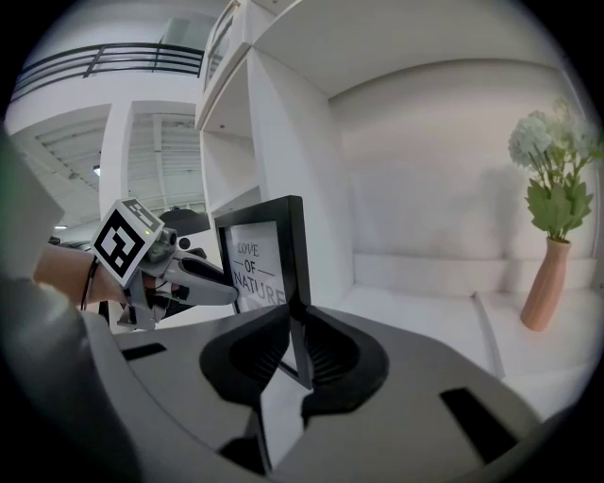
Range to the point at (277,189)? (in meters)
roughly 0.168 m

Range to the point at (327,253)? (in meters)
roughly 0.249 m

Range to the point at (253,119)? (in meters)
roughly 0.145 m

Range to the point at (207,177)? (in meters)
roughly 0.328 m

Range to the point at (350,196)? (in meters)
roughly 0.335 m

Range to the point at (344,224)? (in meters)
roughly 0.307 m

